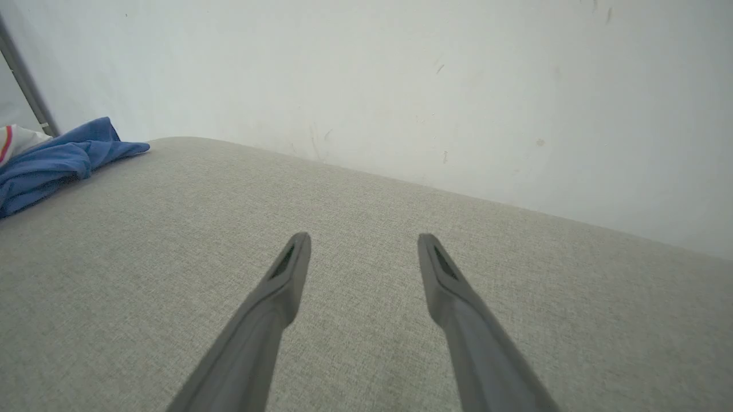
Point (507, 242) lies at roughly 24 cm from the camera.
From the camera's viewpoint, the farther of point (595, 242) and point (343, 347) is point (595, 242).
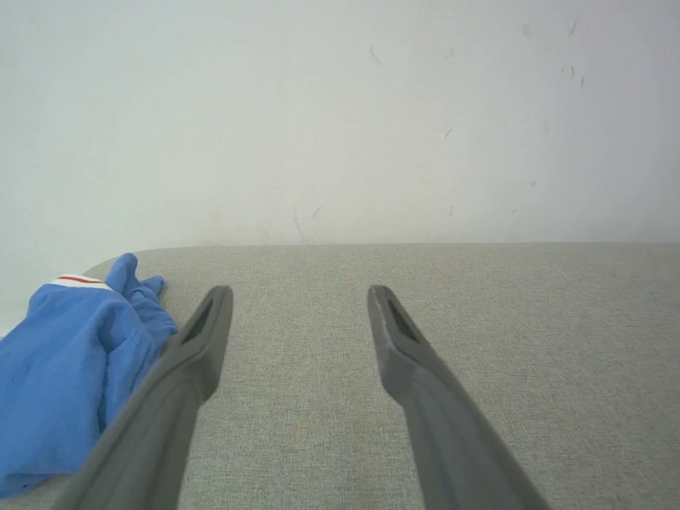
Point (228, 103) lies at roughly 51 cm from the camera.
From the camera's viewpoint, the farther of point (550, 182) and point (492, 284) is point (550, 182).
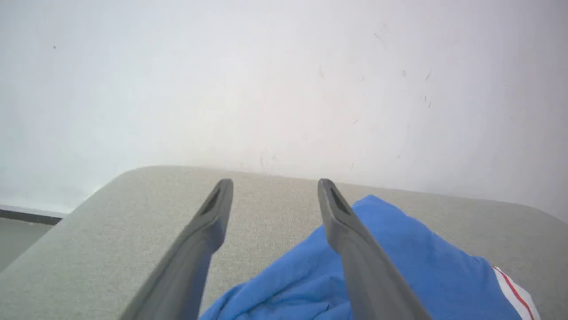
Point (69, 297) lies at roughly 21 cm from the camera.
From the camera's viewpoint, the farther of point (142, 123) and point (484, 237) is point (142, 123).
